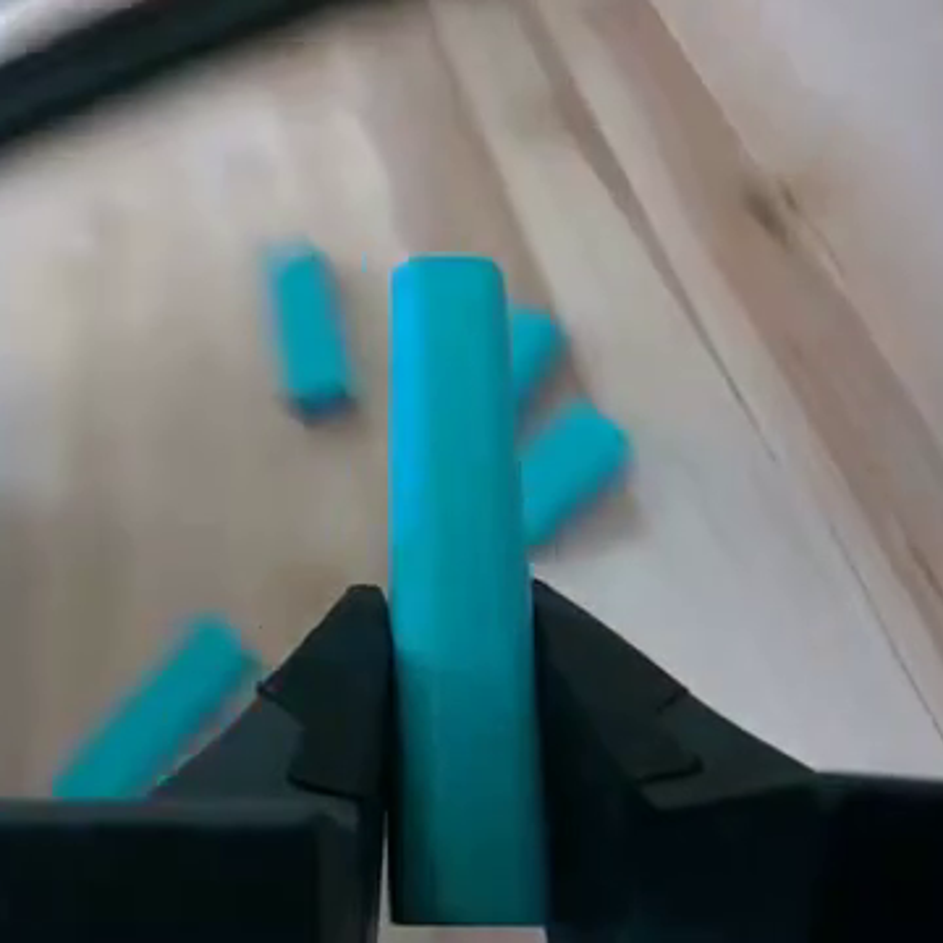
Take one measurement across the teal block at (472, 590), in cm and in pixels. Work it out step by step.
Physical size ≈ 1.4 cm
Edges: (391, 591), (527, 590)
Size in pixels = sqrt((527 - 391)^2 + (591 - 590)^2) = 136 px
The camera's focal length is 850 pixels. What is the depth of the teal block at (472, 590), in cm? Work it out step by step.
Depth = focal length * physical size / size in pixels = 850 * 1.4 / 136 = 8.8 cm
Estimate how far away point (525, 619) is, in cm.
8.9
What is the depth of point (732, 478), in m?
0.26
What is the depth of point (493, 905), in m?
0.08
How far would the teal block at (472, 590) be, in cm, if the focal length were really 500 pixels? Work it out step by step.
Depth = focal length * physical size / size in pixels = 500 * 1.4 / 136 = 5.1 cm
